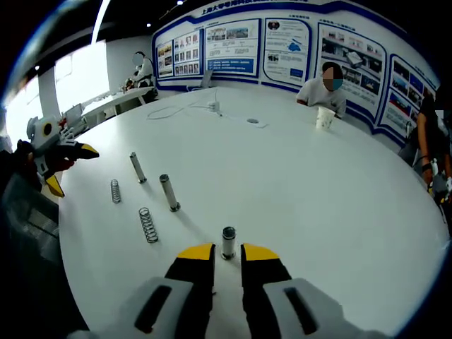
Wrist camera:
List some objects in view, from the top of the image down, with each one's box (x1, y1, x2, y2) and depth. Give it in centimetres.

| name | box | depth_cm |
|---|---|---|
| white paper cup | [316, 107, 335, 130] | 43.2 |
| metal pin | [130, 152, 147, 183] | 23.1 |
| metal pin | [160, 174, 181, 212] | 19.1 |
| metal spring | [111, 179, 121, 203] | 20.4 |
| metal spring | [138, 208, 158, 244] | 16.1 |
| metal pin | [221, 227, 236, 260] | 11.3 |

